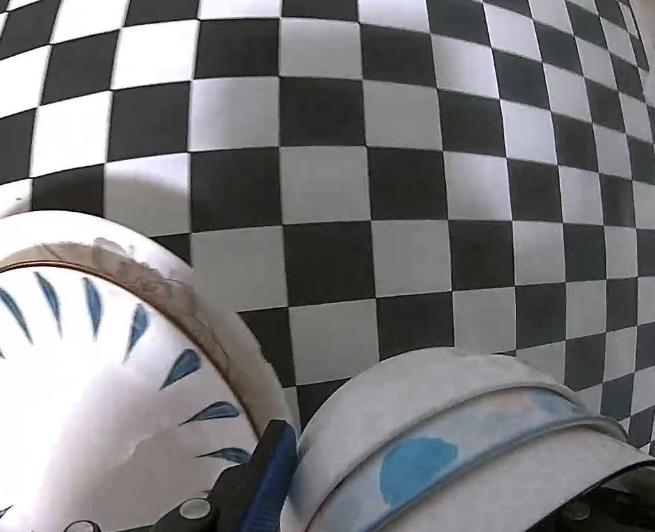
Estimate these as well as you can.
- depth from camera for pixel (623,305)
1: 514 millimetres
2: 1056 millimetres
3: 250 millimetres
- 3
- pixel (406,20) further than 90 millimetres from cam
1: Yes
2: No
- 1
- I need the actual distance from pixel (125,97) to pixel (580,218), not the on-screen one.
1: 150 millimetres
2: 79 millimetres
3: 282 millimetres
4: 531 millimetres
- 3
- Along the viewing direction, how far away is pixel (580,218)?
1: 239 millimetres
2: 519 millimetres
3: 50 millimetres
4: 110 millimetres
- 1
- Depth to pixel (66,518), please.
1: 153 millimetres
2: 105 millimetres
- 1
